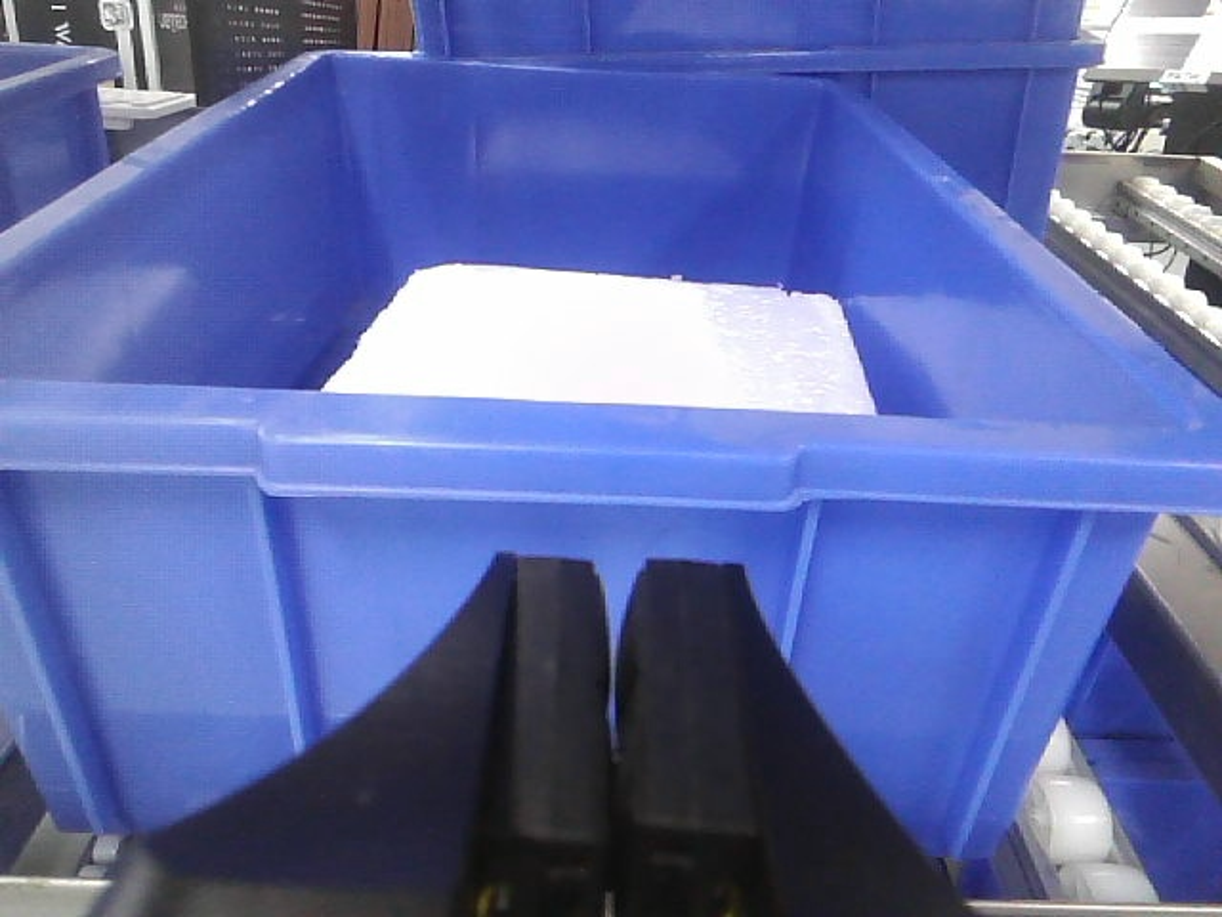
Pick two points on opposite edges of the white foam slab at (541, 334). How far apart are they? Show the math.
True span ≈ 25.7 cm
Opposite edges: (370, 327), (854, 347)
Span in the image = √((854 − 370)² + (347 − 327)²) = 484 px
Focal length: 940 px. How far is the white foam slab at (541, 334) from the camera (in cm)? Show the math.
Distance = focal length × true span ÷ span in the image = 940 × 25.7 ÷ 484 = 49.9 cm
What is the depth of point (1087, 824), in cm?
33.3
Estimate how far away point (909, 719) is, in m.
0.284
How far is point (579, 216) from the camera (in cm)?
66.1
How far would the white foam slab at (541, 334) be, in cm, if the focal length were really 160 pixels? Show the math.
Distance = focal length × true span ÷ span in the image = 160 × 25.7 ÷ 484 = 8.5 cm
